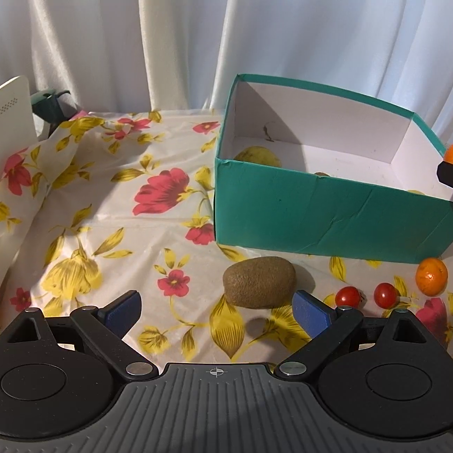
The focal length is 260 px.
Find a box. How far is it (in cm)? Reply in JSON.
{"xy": [330, 216], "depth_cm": 21.4}
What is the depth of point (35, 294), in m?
0.234
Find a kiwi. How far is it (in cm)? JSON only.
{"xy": [259, 286], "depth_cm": 21.2}
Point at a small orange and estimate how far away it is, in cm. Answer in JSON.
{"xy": [431, 276], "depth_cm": 21.3}
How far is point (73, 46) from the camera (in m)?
0.312
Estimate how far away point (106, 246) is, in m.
0.274
